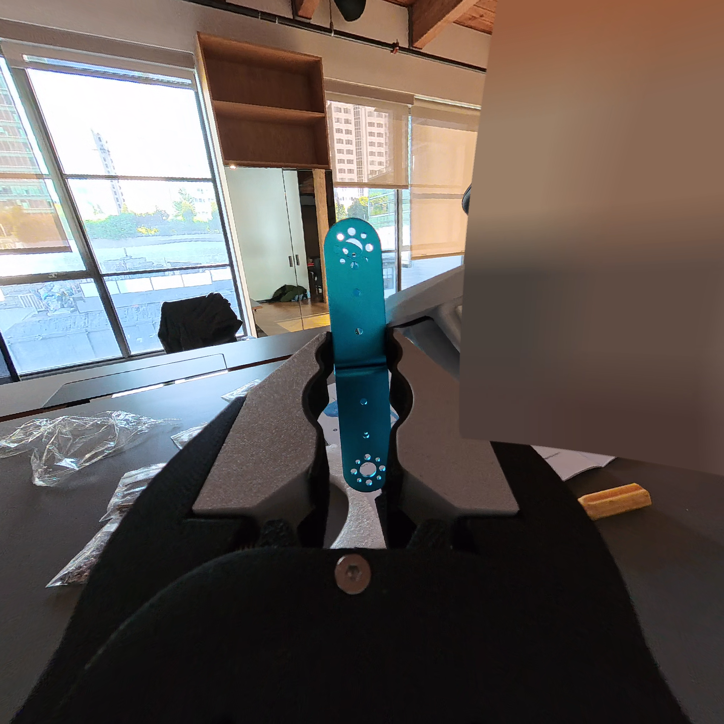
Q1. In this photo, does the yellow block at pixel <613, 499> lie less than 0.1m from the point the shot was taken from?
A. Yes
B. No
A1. B.

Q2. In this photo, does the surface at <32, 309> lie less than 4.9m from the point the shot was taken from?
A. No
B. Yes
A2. B.

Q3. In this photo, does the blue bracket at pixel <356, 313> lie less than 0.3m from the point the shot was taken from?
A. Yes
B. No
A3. A.

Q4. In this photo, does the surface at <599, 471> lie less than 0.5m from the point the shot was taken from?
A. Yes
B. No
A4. A.

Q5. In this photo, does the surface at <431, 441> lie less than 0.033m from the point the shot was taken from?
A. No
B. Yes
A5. A.

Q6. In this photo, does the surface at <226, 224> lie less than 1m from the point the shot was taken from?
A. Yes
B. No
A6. B.

